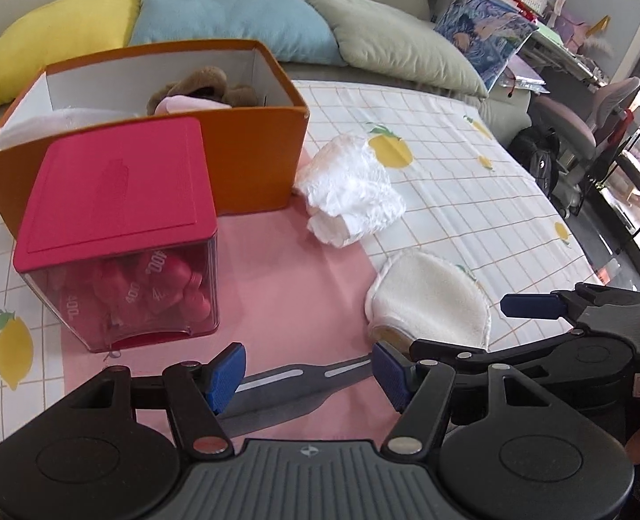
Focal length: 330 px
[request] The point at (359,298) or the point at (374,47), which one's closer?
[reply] The point at (359,298) is closer to the camera.
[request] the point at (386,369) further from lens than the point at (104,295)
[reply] no
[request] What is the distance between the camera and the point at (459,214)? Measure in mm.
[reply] Around 417 mm.
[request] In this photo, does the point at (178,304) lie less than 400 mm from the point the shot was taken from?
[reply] yes
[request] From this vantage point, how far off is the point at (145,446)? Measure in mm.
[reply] Maybe 53 mm.
